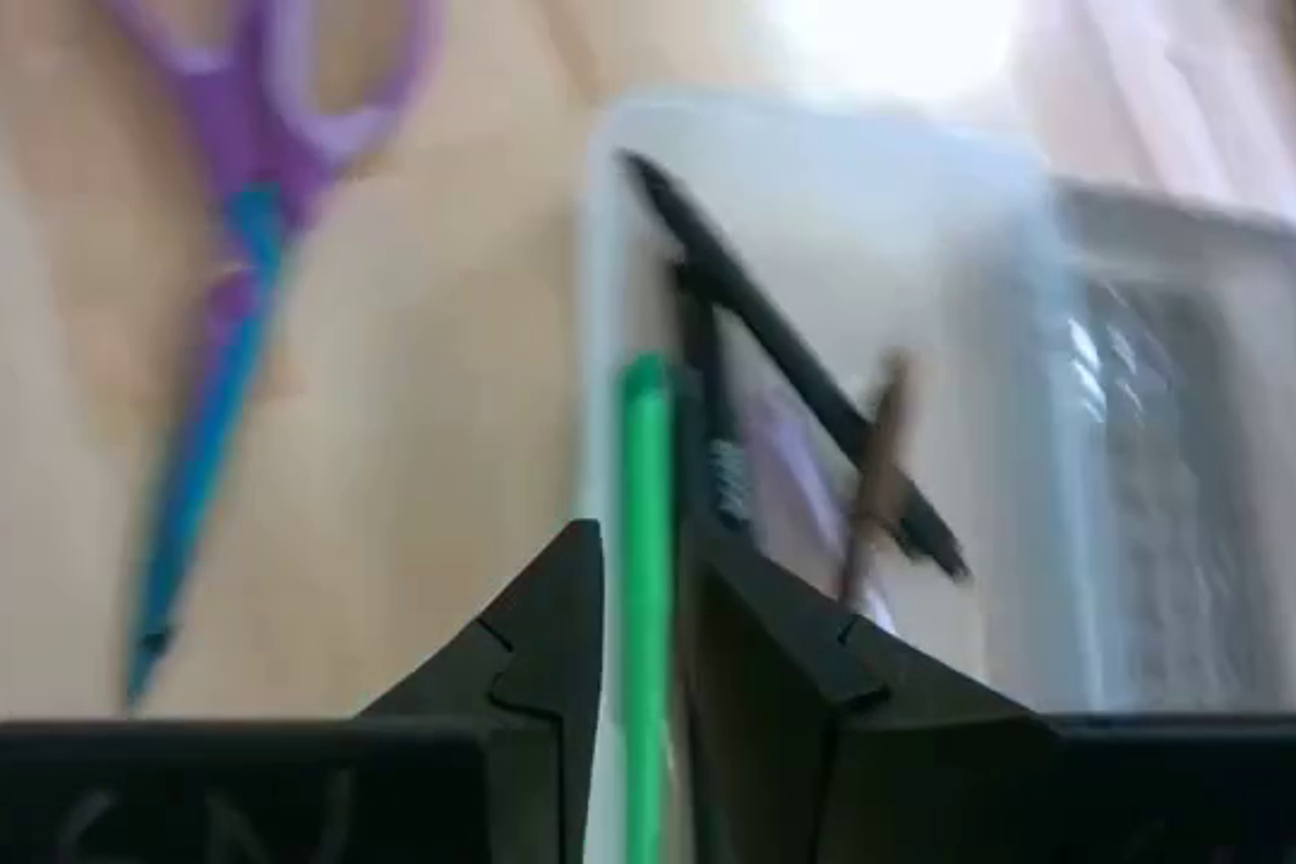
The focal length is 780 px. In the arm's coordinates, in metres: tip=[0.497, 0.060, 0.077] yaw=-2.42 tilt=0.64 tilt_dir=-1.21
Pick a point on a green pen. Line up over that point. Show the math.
Green pen: pixel (649, 577)
Spot straight below the gripper: (538, 584)
Gap right in the image: about 0.025 m
Gap up in the image: about 0.001 m
Image right, in the arm's axes = (cos(yaw), sin(yaw)) = (cos(-2.42), sin(-2.42)) = (-0.751, -0.661)
Image up, in the arm's axes = (-sin(yaw), cos(yaw)) = (0.661, -0.751)
Move = gap right * image right + gap up * image up = 0.025 * (-0.751, -0.661) + 0.001 * (0.661, -0.751) = (-0.018, -0.017) m
Goal = tip + move = (0.497, 0.060) + (-0.018, -0.017) = (0.479, 0.043) m
Distance to move = sqrt((-0.018)^2 + (-0.017)^2) = 0.025 m
Lined up to begin with (within 0.02 m)? 0.025 >= 0.02, so no
